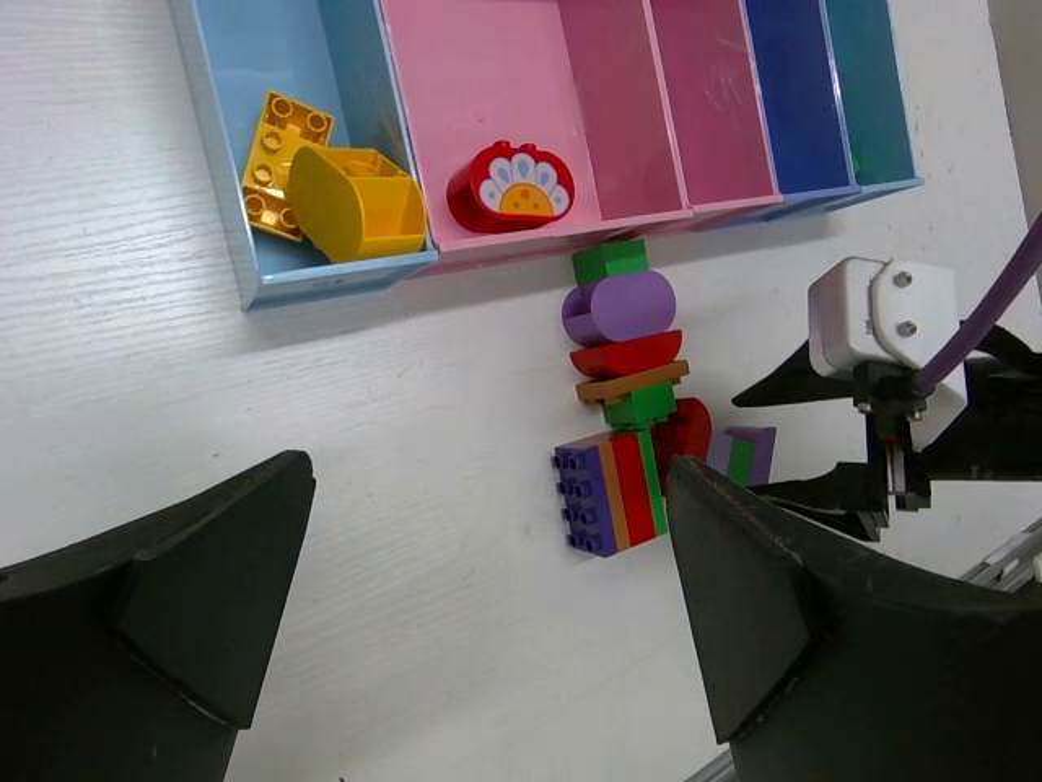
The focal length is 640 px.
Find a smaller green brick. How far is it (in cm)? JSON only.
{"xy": [612, 259], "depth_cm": 37.1}
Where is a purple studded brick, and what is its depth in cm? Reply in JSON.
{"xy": [624, 308], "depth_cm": 37.2}
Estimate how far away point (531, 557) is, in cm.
37.4
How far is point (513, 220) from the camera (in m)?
0.34
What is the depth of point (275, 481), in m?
0.13
